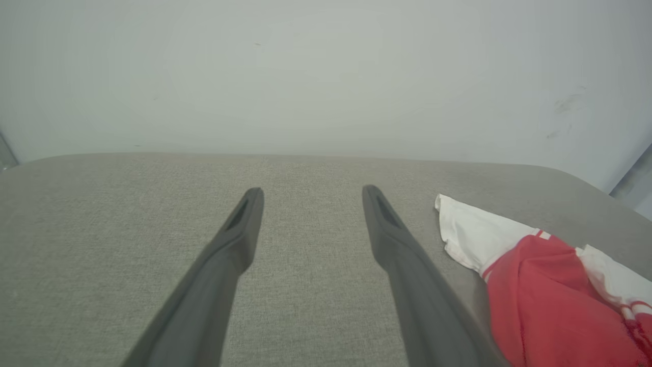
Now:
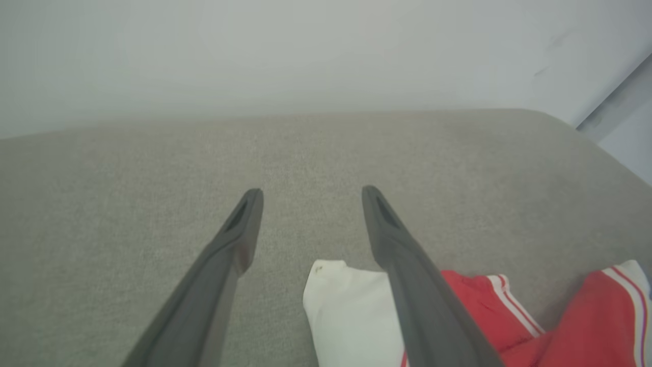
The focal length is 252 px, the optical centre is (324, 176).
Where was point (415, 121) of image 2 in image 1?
[418, 165]
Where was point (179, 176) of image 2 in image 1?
[203, 185]
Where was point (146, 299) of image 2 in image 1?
[153, 265]
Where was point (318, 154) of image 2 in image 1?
[322, 181]
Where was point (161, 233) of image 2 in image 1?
[178, 221]
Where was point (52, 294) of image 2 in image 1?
[81, 253]
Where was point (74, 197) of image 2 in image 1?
[119, 191]
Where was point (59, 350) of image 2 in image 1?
[73, 293]
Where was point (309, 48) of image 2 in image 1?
[327, 105]
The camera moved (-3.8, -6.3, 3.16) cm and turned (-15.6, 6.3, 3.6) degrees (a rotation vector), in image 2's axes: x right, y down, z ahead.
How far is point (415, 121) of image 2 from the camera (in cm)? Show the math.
In image 1: (418, 165)
Lens distortion: small
Corrected for the turn = (418, 165) rotated by (15.6, -6.3, -3.6) degrees = (388, 90)
Parallax in y = 90 - 121 = -31 px
Pixels from centre = 90 - 176 = -86 px
Depth = (focal length × move down - pixels from centre × move ahead) / parallax = (252 × (-6.3) - (-86) × 3.16) / (-31) = (-1587.6 - (-271.76)) / (-31) = -1315.84 / (-31) = 42.4 cm
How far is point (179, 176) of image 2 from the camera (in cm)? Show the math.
In image 1: (203, 185)
Lens distortion: small
Corrected for the turn = (203, 185) rotated by (15.6, -6.3, -3.6) degrees = (162, 123)
Parallax in y = 123 - 176 = -53 px
Pixels from centre = 123 - 176 = -53 px
Depth = (focal length × move down - pixels from centre × move ahead) / parallax = (252 × (-6.3) - (-53) × 3.16) / (-53) = (-1587.6 - (-167.48)) / (-53) = -1420.12 / (-53) = 26.8 cm
